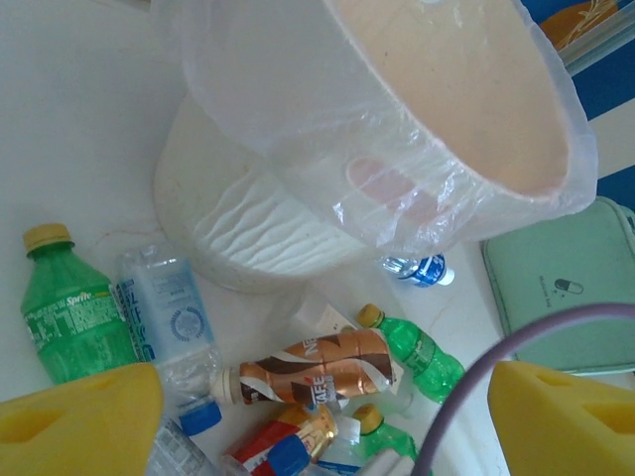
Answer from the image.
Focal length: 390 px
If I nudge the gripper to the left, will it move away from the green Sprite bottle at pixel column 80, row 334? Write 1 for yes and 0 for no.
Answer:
0
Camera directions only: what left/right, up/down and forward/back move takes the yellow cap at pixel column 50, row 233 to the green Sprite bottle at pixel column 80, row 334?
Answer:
4 cm to the right, 7 cm down and 2 cm back
